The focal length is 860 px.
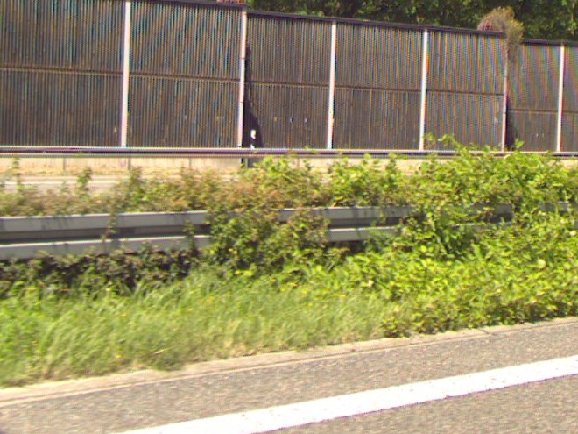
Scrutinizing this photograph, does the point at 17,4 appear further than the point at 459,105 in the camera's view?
No

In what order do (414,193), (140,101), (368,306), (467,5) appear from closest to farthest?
(368,306) → (414,193) → (140,101) → (467,5)

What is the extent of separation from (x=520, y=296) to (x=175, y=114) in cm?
2198

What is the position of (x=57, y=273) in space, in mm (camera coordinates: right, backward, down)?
(-1759, -6615, 409)

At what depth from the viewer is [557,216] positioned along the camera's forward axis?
333 inches

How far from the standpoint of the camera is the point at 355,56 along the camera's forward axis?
106 ft

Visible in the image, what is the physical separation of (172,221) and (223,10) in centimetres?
2231

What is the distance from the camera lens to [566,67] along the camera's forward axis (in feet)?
125

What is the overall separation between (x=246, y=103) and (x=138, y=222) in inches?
956

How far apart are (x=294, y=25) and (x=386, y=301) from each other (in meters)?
25.3

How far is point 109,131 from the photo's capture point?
27305 mm

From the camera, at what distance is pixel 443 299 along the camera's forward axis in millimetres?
6944

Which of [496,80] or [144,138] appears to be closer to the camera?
[144,138]

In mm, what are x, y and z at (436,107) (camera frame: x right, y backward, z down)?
(5862, -34071, -4186)

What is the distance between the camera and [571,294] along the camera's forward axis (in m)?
7.59

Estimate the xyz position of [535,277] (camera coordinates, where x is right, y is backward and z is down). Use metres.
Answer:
(2.15, -7.61, 0.50)

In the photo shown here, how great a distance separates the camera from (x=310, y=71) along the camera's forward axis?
31.6 metres

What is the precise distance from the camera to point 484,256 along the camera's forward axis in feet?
26.4

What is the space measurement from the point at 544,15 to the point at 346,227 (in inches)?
1431

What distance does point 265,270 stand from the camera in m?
7.21

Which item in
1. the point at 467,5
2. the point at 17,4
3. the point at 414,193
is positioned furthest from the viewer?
the point at 467,5

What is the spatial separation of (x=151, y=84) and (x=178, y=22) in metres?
2.12

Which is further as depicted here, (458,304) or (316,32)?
(316,32)
